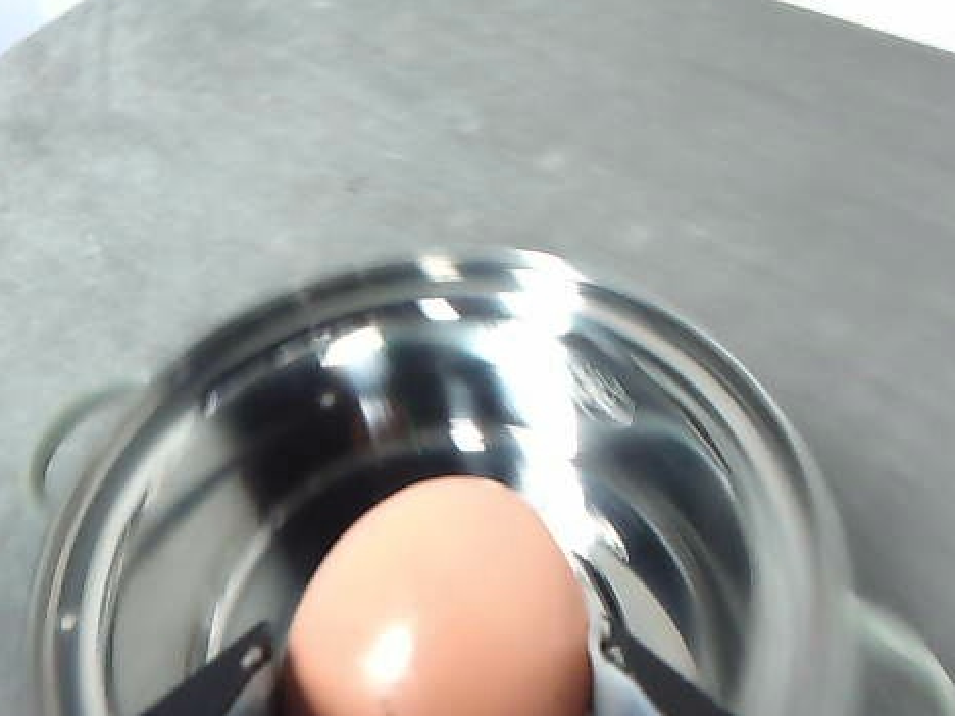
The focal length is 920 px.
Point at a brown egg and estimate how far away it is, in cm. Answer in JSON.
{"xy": [433, 696], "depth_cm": 10.7}
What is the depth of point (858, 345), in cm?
44.8
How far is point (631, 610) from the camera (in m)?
0.35
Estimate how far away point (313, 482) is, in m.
0.37
